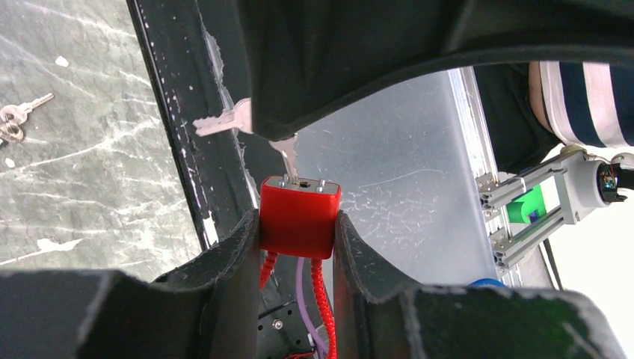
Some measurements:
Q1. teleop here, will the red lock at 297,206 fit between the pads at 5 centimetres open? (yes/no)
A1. yes

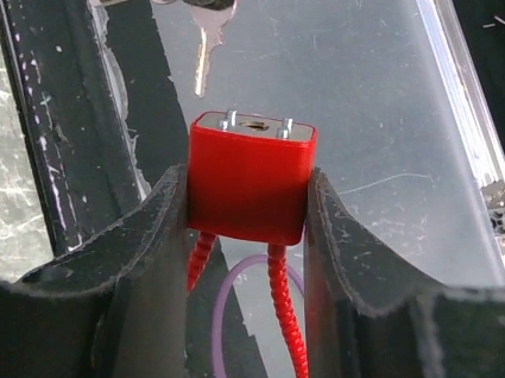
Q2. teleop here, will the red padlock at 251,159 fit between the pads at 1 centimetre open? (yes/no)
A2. no

